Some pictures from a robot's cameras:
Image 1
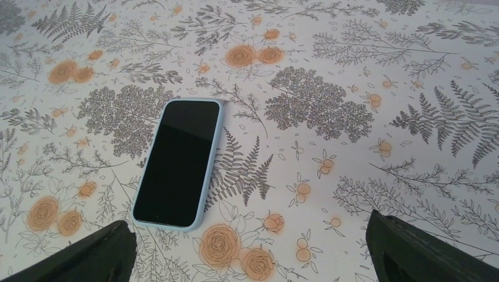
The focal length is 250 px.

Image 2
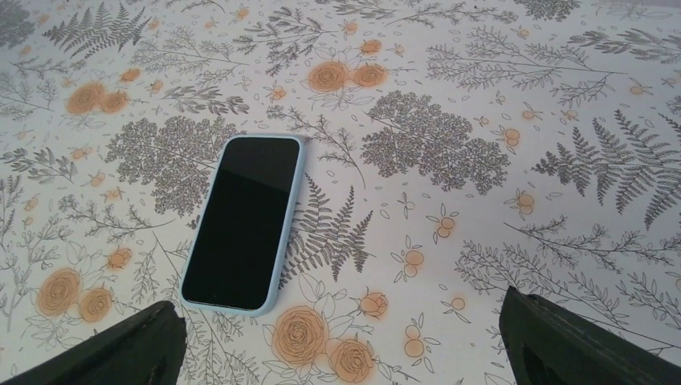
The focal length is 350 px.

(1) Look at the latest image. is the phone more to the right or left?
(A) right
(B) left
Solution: (B) left
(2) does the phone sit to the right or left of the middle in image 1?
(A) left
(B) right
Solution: (A) left
